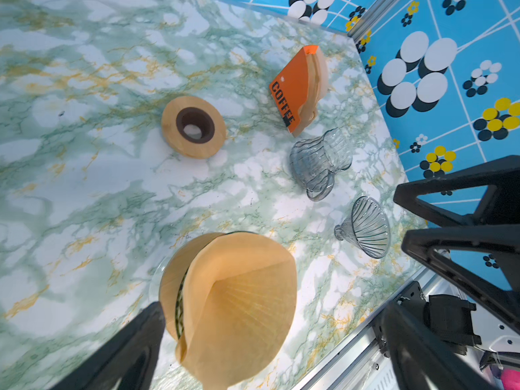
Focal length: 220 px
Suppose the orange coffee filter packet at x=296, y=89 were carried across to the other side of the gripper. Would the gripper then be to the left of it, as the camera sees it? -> no
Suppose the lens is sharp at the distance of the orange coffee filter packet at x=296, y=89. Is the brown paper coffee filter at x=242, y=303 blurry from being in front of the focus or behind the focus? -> in front of the focus
